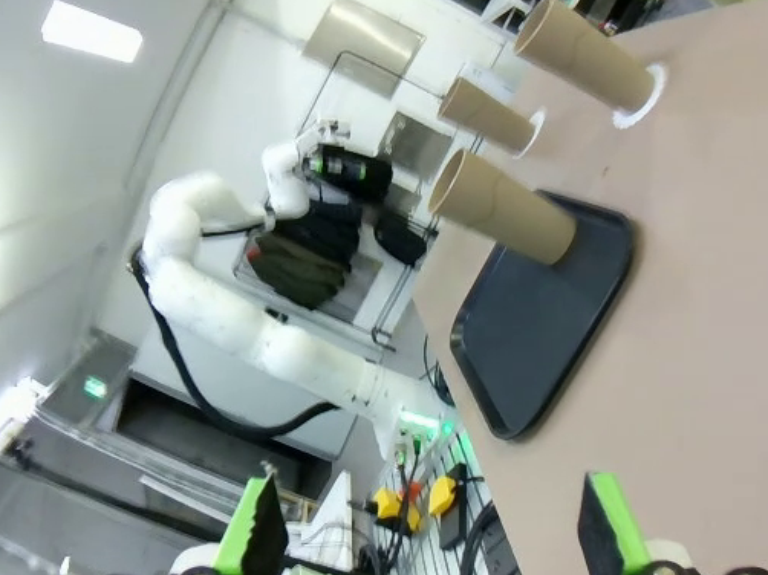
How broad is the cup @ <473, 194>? Roughly 6.7 centimeters.
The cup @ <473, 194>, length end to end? Roughly 16.9 centimeters.
